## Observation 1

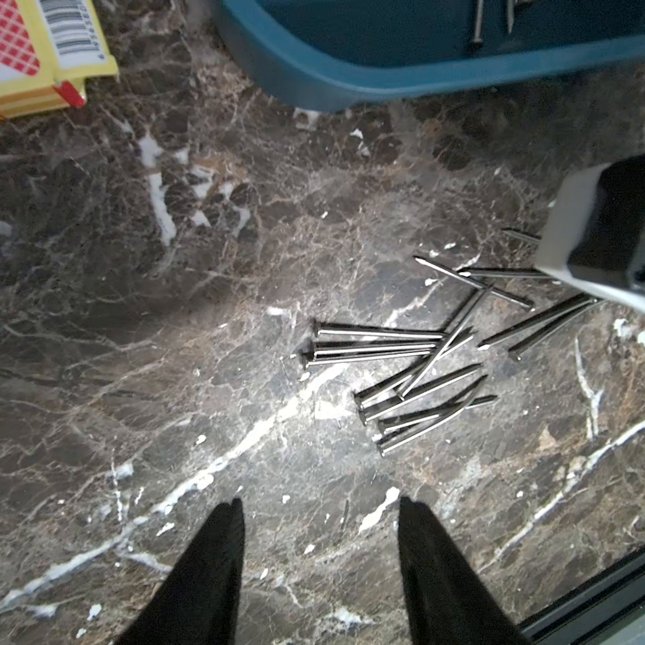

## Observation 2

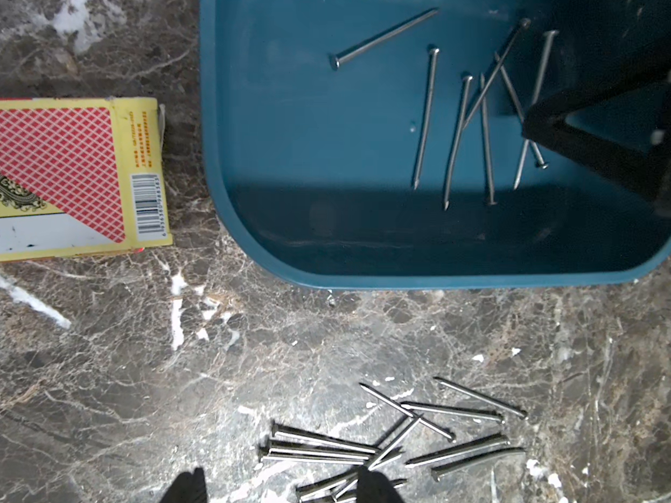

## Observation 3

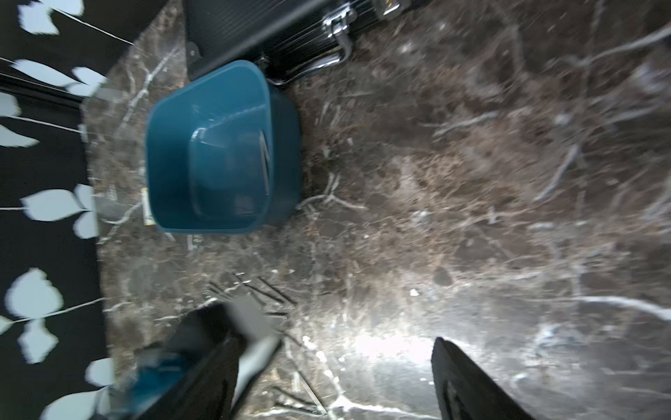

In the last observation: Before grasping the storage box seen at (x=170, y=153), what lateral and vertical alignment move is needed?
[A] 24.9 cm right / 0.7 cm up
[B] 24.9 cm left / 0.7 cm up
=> [B]
